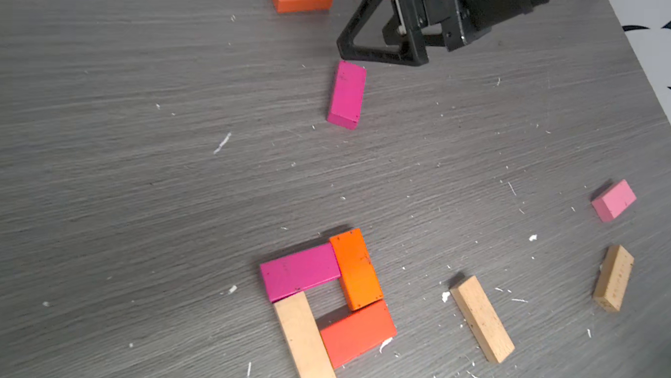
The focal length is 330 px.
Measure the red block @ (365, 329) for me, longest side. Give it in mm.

About 59mm.

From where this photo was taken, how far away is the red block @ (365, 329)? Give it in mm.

The red block @ (365, 329) sits about 270mm away.

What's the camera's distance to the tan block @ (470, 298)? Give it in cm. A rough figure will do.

Close to 31cm.

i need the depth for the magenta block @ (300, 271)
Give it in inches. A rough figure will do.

Around 10in.

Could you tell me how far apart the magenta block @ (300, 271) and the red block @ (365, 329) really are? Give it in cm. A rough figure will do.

About 7cm.

